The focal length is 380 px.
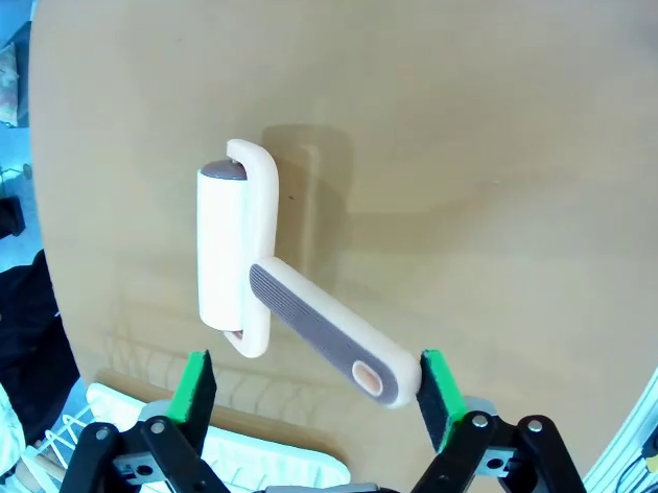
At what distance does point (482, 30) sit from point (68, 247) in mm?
377

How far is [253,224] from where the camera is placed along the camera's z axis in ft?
0.658

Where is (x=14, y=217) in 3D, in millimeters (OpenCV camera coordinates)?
(-1406, -137, 1262)

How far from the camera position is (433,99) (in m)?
0.208

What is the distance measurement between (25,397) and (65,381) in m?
0.137

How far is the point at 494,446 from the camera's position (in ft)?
0.289

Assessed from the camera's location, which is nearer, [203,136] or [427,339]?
[203,136]

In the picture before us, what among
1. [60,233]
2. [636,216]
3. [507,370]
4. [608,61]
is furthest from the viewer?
[60,233]

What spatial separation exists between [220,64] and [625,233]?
0.300 meters

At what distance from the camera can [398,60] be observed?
20.3cm

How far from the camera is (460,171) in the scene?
0.222m

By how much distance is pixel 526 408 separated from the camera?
0.916ft

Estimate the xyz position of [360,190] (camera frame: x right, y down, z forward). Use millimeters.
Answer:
(20, -36, 239)

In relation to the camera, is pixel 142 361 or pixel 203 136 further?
pixel 142 361

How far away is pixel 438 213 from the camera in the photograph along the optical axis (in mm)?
235

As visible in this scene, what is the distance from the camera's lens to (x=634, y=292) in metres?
0.221

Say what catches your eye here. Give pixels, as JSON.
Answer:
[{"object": "lint roller", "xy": [279, 300]}]

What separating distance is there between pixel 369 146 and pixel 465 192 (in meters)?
0.067
